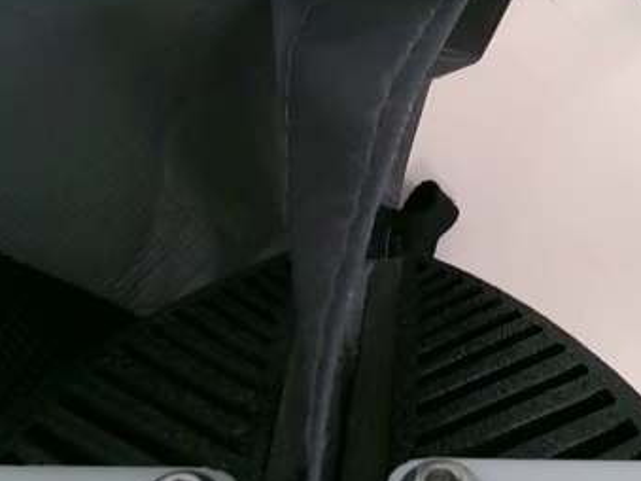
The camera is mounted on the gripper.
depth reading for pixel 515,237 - 35.5 centimetres.
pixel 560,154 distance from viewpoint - 37.6 centimetres.
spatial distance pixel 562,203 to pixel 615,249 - 4.0 centimetres.
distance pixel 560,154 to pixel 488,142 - 4.6 centimetres.
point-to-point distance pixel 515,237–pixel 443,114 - 7.0 centimetres.
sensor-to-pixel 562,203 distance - 37.0 centimetres.
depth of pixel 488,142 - 36.0 centimetres.
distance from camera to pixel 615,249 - 37.8 centimetres.
